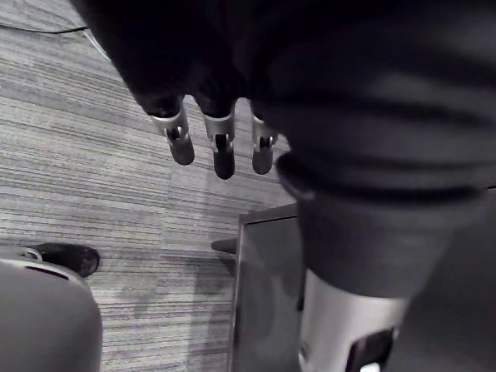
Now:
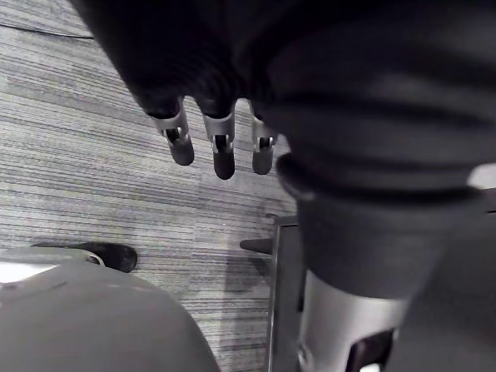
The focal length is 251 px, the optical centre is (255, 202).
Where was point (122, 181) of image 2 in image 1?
[85, 179]
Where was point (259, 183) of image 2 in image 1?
[231, 183]
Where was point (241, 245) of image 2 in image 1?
[213, 246]
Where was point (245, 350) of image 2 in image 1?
[216, 355]
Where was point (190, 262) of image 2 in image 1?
[157, 264]
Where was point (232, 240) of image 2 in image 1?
[204, 241]
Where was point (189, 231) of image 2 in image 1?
[157, 232]
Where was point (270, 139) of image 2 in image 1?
on the gripper
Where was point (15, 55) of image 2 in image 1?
out of view
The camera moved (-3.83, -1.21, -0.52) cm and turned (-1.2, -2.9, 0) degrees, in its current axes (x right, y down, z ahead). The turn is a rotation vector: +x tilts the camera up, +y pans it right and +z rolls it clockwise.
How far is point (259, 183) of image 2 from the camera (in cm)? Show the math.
In image 1: (231, 183)
Lens distortion: small
Corrected for the turn = (231, 183) rotated by (1.2, 2.9, 0) degrees = (244, 178)
Shift in x = 244 - 259 = -15 px
Pixels from centre = 244 - 255 = -11 px
Depth = (focal length * move right - pixels from centre * move ahead) / shift = (251 * (-3.83) - (-11) * (-0.52)) / (-15) = (-961.33 - 5.72) / (-15) = -967.05 / (-15) = 64.5 cm
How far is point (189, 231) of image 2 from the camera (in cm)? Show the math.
In image 1: (157, 232)
Lens distortion: small
Corrected for the turn = (157, 232) rotated by (1.2, 2.9, 0) degrees = (172, 226)
Shift in x = 172 - 189 = -17 px
Pixels from centre = 172 - 255 = -83 px
Depth = (focal length * move right - pixels from centre * move ahead) / shift = (251 * (-3.83) - (-83) * (-0.52)) / (-17) = (-961.33 - 43.16) / (-17) = -1004.49 / (-17) = 59.1 cm
